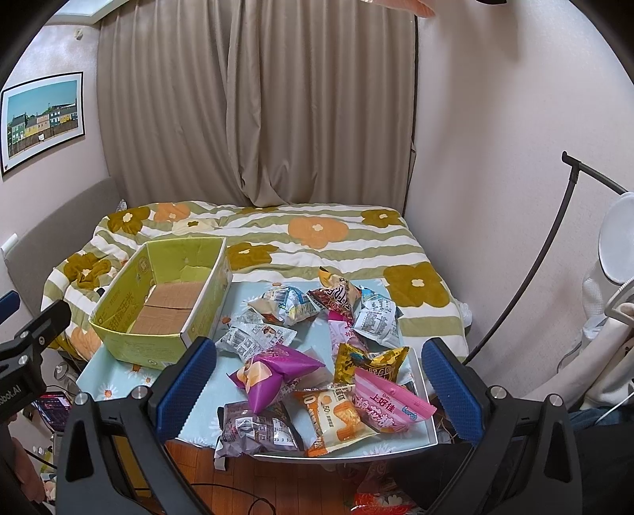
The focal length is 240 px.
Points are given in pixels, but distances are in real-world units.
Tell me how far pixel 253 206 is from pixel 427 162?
117.0 centimetres

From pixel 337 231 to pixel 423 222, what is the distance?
1.883 feet

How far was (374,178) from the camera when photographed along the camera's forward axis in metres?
1.584

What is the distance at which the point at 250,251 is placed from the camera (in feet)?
3.463

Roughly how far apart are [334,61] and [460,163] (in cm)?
96.8

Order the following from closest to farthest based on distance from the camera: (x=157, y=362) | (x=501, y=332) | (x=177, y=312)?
(x=157, y=362)
(x=177, y=312)
(x=501, y=332)

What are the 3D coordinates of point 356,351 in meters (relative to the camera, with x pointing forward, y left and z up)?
(0.367, -0.062, -0.129)

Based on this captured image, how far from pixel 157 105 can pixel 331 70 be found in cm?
116.2

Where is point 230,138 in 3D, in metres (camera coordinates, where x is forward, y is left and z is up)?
(1.235, 0.517, 0.789)

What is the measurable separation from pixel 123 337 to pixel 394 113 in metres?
1.719

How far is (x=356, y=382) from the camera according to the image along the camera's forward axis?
0.310m

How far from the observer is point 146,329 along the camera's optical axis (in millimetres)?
463

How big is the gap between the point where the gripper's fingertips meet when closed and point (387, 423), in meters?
0.250

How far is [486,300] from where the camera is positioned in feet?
2.607

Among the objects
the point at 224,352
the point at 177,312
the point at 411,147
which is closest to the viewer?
the point at 224,352

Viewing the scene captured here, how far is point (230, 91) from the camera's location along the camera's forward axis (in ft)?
3.460

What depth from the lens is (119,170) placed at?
1.263 m

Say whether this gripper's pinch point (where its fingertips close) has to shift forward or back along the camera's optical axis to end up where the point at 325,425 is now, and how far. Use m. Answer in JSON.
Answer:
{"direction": "forward", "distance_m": 0.169}

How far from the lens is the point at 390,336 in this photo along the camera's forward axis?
1.481ft

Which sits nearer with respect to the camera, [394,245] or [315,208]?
[394,245]

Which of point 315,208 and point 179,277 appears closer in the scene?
point 179,277

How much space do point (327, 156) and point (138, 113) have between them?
1.410m

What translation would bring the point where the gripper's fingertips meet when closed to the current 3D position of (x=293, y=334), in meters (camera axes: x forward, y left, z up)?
(0.328, 0.048, -0.086)

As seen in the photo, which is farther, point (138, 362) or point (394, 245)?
point (394, 245)

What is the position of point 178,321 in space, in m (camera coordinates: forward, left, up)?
(0.495, 0.326, -0.120)

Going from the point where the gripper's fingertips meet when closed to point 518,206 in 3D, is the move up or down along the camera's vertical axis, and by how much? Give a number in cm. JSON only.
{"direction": "up", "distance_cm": 25.4}

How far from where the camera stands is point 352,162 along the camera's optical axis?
1.508 m
